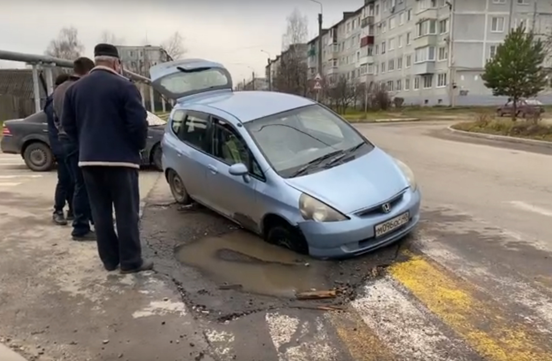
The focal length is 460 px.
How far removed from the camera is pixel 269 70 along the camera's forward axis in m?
62.0

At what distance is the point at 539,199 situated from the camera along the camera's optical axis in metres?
7.37

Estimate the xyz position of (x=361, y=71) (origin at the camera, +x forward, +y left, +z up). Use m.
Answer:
(68.25, -12.66, 16.03)

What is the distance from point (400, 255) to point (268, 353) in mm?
2291

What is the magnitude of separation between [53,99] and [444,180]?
7114 millimetres

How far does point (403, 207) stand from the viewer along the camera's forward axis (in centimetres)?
489

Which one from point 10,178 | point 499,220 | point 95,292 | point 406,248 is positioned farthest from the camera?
point 10,178

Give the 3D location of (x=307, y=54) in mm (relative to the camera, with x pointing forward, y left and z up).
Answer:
(59500, -4084, 16159)

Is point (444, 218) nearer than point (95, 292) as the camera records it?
No

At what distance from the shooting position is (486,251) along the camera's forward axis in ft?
16.3

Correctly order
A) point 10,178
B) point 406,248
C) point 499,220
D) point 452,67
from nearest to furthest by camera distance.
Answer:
point 406,248 → point 499,220 → point 10,178 → point 452,67

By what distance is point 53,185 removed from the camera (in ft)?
29.9

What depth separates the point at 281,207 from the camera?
4.75 metres

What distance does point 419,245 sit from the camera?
17.1 feet

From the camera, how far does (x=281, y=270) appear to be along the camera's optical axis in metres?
4.53

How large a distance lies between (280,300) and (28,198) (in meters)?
5.94

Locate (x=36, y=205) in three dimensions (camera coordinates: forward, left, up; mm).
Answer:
(7383, 3818, -393)

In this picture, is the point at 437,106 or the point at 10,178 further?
the point at 437,106

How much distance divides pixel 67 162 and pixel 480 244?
4.94m

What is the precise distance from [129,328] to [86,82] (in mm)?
2157

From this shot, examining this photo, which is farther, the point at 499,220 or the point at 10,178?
the point at 10,178

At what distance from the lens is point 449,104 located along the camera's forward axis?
4769cm

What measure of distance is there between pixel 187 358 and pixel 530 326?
8.05ft
